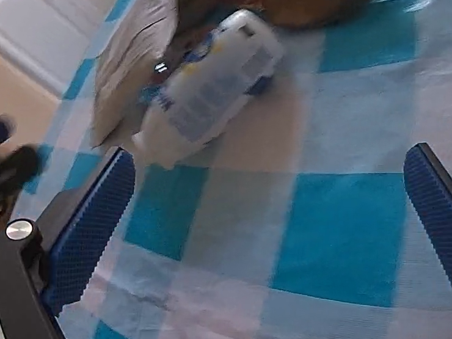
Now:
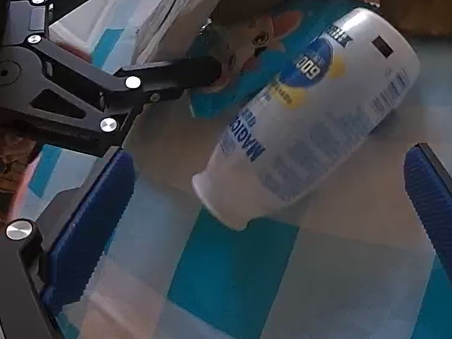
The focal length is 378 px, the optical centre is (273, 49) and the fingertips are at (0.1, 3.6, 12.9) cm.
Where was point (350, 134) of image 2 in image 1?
[229, 91]
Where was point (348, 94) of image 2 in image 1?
[225, 63]
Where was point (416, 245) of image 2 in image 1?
[284, 168]
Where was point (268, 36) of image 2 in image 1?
[193, 43]
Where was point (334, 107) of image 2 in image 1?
[216, 72]
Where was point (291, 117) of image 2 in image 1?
[188, 81]
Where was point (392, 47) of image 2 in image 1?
[255, 31]
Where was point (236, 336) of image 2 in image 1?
[167, 254]
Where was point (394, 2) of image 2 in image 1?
[270, 6]
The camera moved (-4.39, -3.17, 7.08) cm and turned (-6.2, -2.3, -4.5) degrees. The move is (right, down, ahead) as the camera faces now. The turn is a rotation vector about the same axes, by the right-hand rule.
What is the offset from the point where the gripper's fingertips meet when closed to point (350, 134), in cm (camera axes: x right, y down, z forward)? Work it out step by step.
In image 1: (229, 91)
Lens distortion: small
Corrected for the turn = (229, 91) rotated by (6.2, 2.3, 4.5) degrees = (243, 47)
Shift in x = 243 - 350 = -107 px
Pixels from centre = 243 - 273 = -30 px
Depth = (focal length * move right - pixels from centre * move ahead) / shift = (378 * (-4.39) - (-30) * 7.08) / (-107) = (-1659.42 - (-212.4)) / (-107) = -1447.02 / (-107) = 13.5 cm
Right of the camera = (x - centre x) * depth / focal length = (350 - 273) * 13.5 / 378 = 2.8 cm
Down from the camera = (y - centre y) * depth / focal length = (134 - 49) * 13.5 / 378 = 3.0 cm
From the fingertips = (right, down, depth) - fingertips = (2.8, 3.0, 13.5) - (0.1, 3.6, 12.9) = (2.7, -0.6, 0.6) cm
Is that point where the fingertips would close? maybe
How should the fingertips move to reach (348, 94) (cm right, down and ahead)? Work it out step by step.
In image 1: (225, 63)
Lens distortion: small
Corrected for the turn = (225, 63) rotated by (6.2, 2.3, 4.5) degrees = (241, 19)
Shift in x = 241 - 348 = -107 px
Pixels from centre = 241 - 273 = -32 px
Depth = (focal length * move right - pixels from centre * move ahead) / shift = (378 * (-4.39) - (-32) * 7.08) / (-107) = (-1659.42 - (-226.56)) / (-107) = -1432.86 / (-107) = 13.4 cm
Right of the camera = (x - centre x) * depth / focal length = (348 - 273) * 13.4 / 378 = 2.7 cm
Down from the camera = (y - centre y) * depth / focal length = (94 - 49) * 13.4 / 378 = 1.6 cm
From the fingertips = (right, down, depth) - fingertips = (2.7, 1.6, 13.4) - (0.1, 3.6, 12.9) = (2.6, -2.0, 0.5) cm
Is that point where the fingertips would close? no
